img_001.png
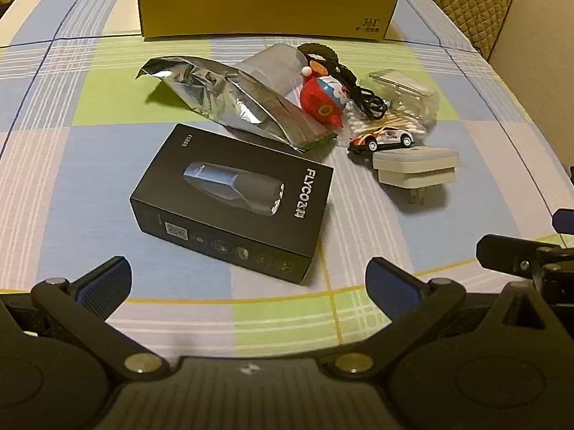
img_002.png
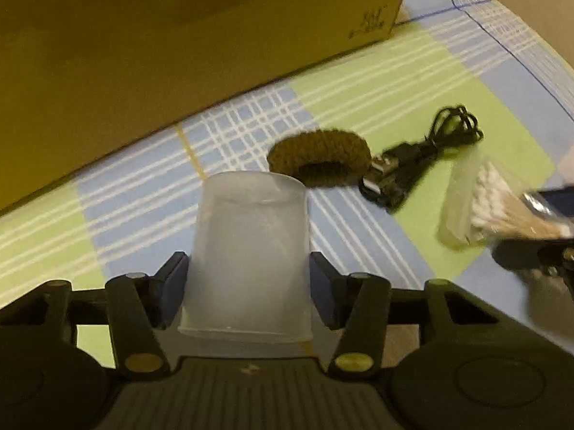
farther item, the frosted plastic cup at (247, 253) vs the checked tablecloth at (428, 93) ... checked tablecloth
